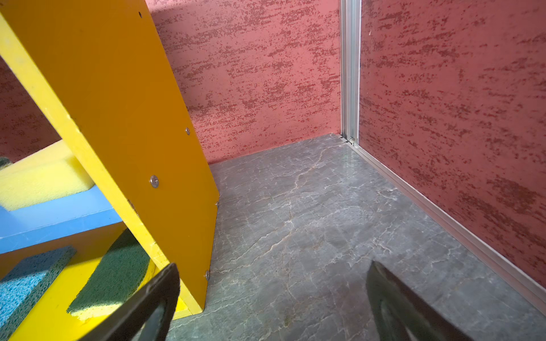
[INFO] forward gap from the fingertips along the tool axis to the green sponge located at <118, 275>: 0.08 meters
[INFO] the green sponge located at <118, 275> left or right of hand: left
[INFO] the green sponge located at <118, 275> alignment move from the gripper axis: left 0.18 meters, down 0.12 meters
